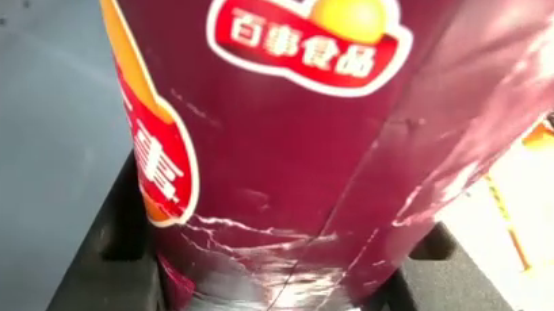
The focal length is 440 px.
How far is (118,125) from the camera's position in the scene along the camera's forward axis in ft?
0.880

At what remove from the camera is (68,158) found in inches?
9.54

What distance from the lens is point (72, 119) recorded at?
0.840 ft

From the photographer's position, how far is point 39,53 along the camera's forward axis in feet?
0.889

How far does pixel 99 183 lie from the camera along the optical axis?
9.57 inches

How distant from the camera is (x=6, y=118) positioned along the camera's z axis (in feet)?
0.782

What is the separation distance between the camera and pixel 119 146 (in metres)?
0.261

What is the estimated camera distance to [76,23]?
0.296 m

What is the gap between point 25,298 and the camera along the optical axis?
0.198 metres
